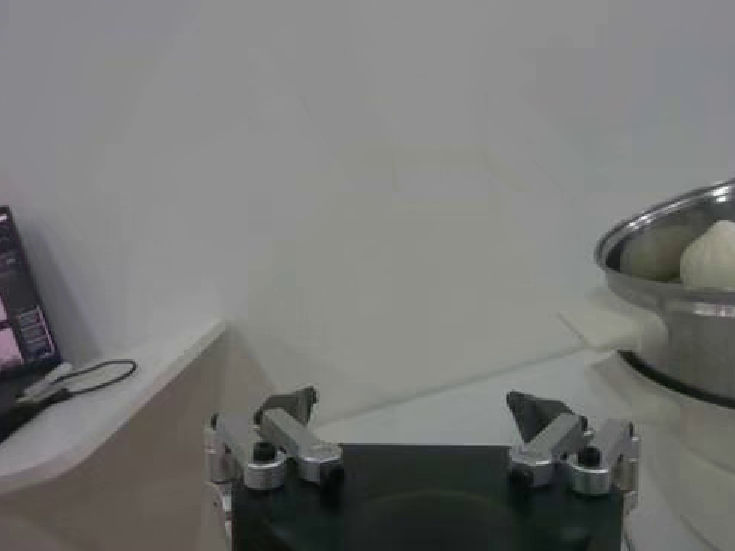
(1) The point at (x=632, y=379) — depth?
Solution: Estimated at 34.7 cm.
(2) Depth check: which is nearer the camera, the point at (x=731, y=391) or the point at (x=63, y=375)?
Solution: The point at (x=731, y=391) is nearer.
(3) If you measured from the camera, would the point at (x=720, y=223) or the point at (x=171, y=526) be closer?
Solution: The point at (x=720, y=223) sits closer.
(4) What distance separates the point at (x=303, y=159) from the camera?
Solution: Roughly 68.2 cm from the viewpoint.
